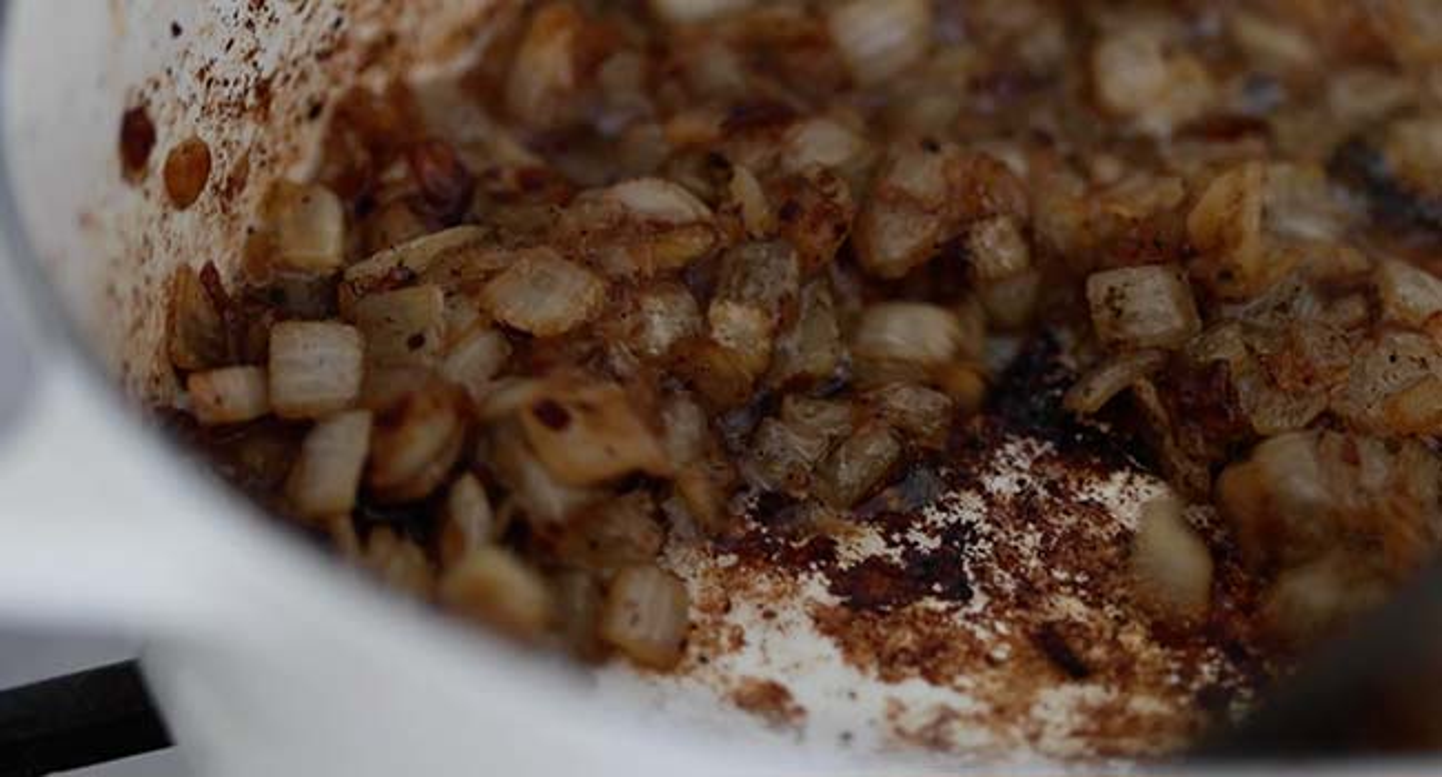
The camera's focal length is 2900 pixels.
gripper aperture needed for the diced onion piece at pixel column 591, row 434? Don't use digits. One centimetre
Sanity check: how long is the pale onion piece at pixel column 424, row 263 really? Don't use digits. Two centimetres
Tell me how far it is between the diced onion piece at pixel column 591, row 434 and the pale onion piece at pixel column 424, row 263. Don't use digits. Four centimetres
